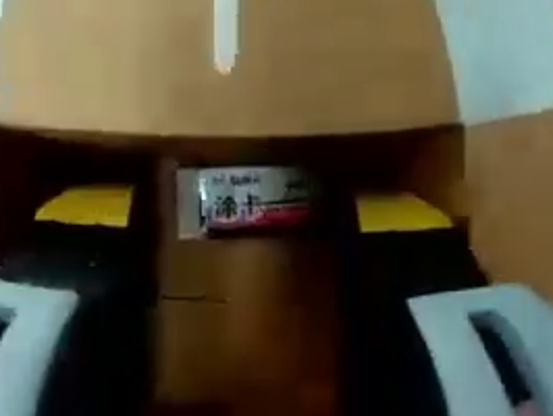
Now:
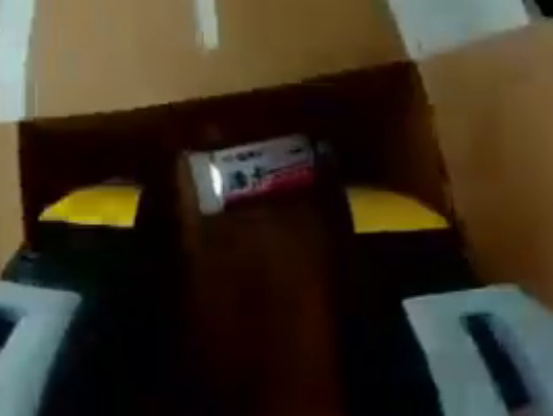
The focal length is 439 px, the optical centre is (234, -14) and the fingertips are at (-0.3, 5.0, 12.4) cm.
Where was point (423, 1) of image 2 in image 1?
[476, 43]
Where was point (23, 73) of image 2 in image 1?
out of view
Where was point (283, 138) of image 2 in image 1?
[286, 168]
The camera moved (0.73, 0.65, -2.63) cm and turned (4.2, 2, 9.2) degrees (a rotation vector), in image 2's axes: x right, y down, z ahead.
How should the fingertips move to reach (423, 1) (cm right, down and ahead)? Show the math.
Same point in image 1: (476, 43)
Lens distortion: too large to triangulate
Depth ~ 19.8 cm
Right of the camera ~ 9.1 cm
Down from the camera ~ 0.7 cm
From the fingertips = (right, down, depth) - fingertips = (9.1, 0.7, 19.8) - (-0.3, 5.0, 12.4) = (9.4, -4.3, 7.4) cm
Between the fingers? no
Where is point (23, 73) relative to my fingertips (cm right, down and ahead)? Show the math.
Same point in image 1: out of view, so can't triangulate
Depth ~ 17.6 cm
Right of the camera ~ -9.3 cm
Down from the camera ~ 3.9 cm
From the fingertips = (right, down, depth) - fingertips = (-9.3, 3.9, 17.6) - (-0.3, 5.0, 12.4) = (-9.0, -1.1, 5.2) cm
Between the fingers? no
